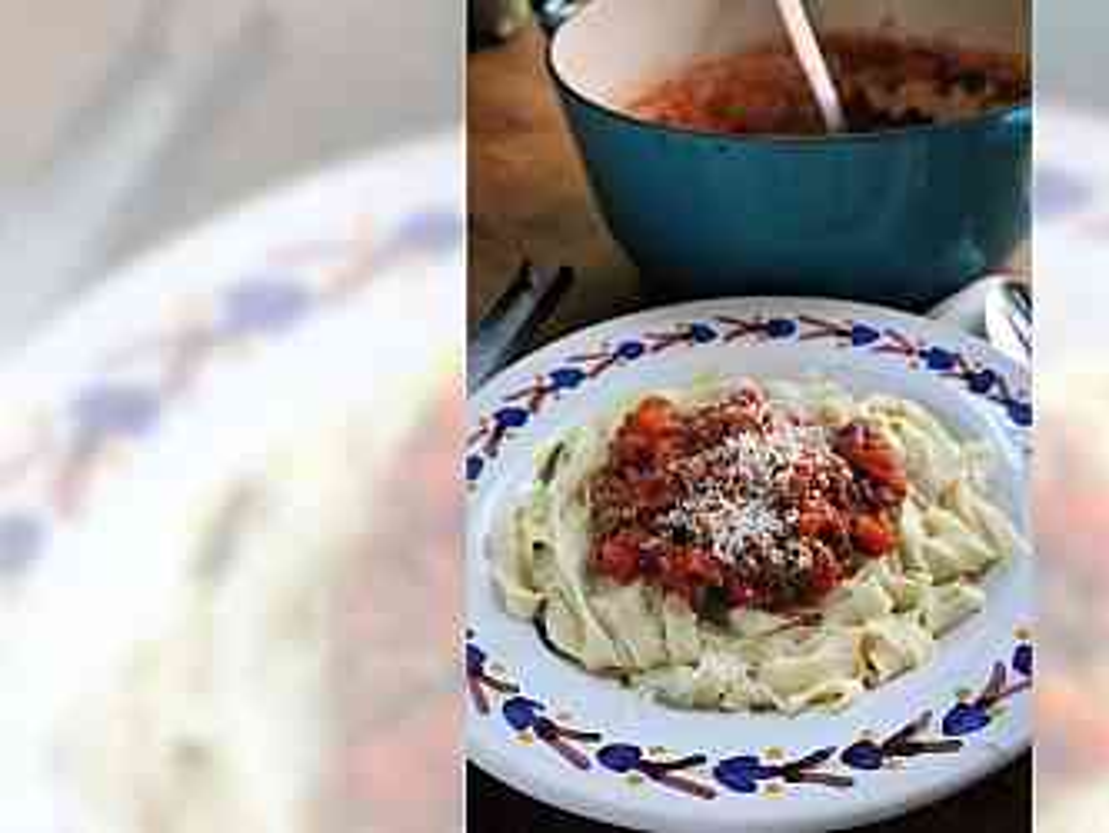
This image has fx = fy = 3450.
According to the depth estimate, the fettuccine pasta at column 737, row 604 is 1.3 m from the camera.
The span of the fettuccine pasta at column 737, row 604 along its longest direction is 0.2 m.
